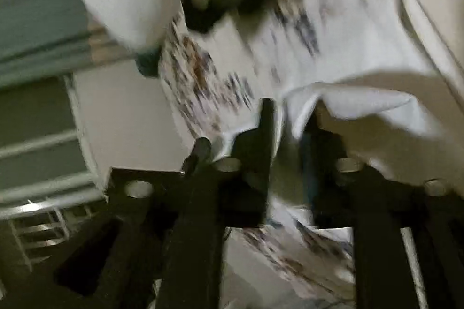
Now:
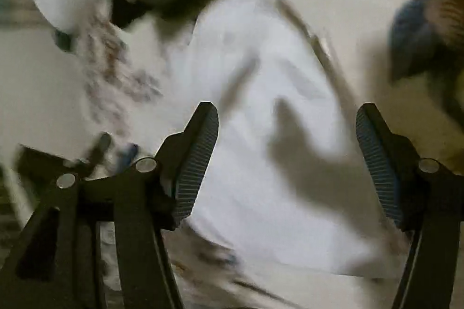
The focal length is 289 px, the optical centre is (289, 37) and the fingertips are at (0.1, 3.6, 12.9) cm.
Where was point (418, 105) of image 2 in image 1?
out of view
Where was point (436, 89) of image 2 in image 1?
out of view
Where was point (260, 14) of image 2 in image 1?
out of view
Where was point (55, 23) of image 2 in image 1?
[133, 46]
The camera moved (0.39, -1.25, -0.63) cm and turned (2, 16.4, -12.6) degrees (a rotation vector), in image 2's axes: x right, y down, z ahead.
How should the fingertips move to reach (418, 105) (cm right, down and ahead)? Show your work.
Same point in image 1: out of view, so can't triangulate
Estimated depth ≈ 15.4 cm
Right of the camera ≈ 7.5 cm
Down from the camera ≈ 4.0 cm
From the fingertips = (right, down, depth) − fingertips = (7.5, 4.0, 15.4) − (0.1, 3.6, 12.9) = (7.4, 0.4, 2.5) cm
Would the fingertips close on that exact spot? no
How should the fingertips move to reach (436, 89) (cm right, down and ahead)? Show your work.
Same point in image 1: out of view, so can't triangulate
Estimated depth ≈ 14.7 cm
Right of the camera ≈ 8.4 cm
Down from the camera ≈ 2.9 cm
From the fingertips = (right, down, depth) − fingertips = (8.4, 2.9, 14.7) − (0.1, 3.6, 12.9) = (8.3, -0.7, 1.8) cm
Would the fingertips close on that exact spot? no
